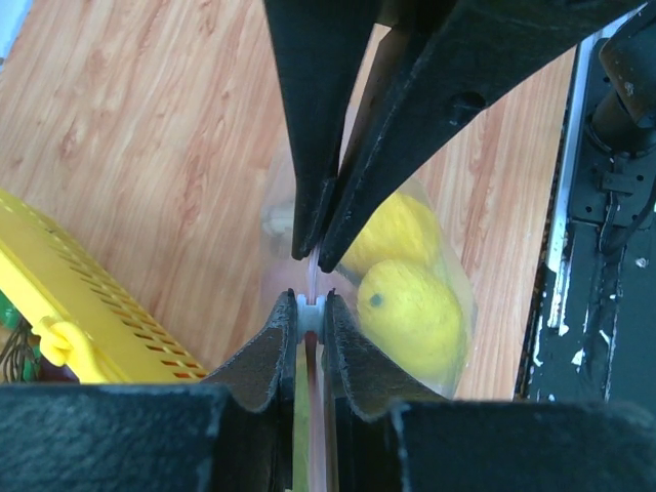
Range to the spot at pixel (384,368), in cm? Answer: 8.5
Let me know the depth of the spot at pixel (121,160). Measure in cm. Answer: 52.2
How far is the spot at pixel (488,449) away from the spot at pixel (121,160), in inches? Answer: 22.3
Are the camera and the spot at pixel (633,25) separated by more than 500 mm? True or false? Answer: False.
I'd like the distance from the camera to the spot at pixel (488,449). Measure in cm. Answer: 3.2
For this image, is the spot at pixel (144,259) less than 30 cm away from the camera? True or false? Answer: False.
